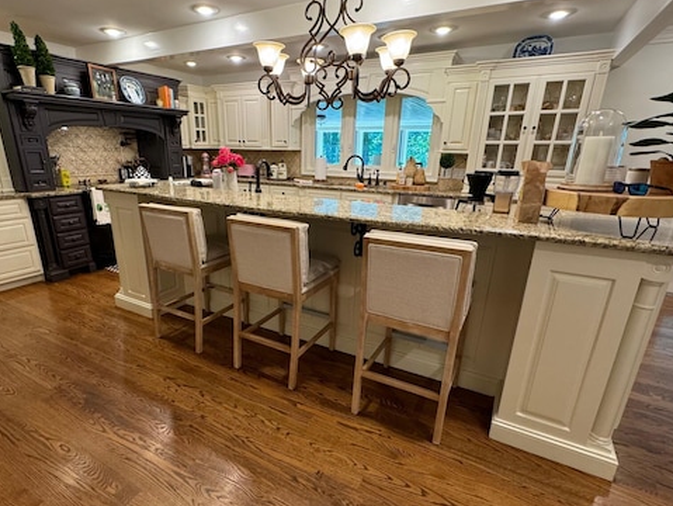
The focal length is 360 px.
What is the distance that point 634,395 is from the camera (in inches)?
86.4

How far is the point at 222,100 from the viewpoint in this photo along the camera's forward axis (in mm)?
5345

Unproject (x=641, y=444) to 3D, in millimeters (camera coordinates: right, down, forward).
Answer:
(1455, 932, 1816)

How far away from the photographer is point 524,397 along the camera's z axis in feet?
5.52

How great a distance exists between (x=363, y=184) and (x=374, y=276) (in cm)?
313

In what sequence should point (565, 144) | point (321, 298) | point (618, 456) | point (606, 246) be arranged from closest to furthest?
point (606, 246), point (618, 456), point (321, 298), point (565, 144)

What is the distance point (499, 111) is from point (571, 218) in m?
2.59

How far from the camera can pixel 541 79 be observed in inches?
149

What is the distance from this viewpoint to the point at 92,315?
2.72 metres

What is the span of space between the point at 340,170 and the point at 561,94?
8.39 feet

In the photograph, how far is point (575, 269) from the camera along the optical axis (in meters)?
1.50

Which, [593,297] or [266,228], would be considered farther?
[266,228]

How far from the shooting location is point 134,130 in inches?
172

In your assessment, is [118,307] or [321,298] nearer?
[321,298]

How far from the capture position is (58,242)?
340 cm

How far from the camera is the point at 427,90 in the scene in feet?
13.7

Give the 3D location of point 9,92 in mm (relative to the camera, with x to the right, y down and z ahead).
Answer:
(-2861, -1396, 2938)

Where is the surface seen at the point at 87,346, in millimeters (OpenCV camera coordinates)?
(-1721, 645, 2283)

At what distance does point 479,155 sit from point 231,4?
9.40 feet

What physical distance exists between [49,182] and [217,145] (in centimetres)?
266

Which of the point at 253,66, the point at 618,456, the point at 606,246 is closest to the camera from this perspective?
the point at 606,246

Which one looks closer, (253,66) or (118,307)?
(118,307)

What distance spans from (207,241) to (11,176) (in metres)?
2.42
